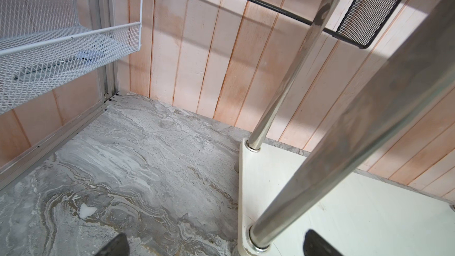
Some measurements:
Prompt: left/right distance from the fingertips to the thin grey strip at (48, 67)
Response: It's 196 millimeters left.

Prompt: The thin grey strip at (48, 67): how far in front of the fingers, along the direction the hand points?
Response: Estimated 157 millimeters.

Prompt: In the wrist-mounted camera's picture, how far above or below the tool's aim does the thin grey strip at (48, 67) appear?
Response: Estimate: 66 millimeters up.

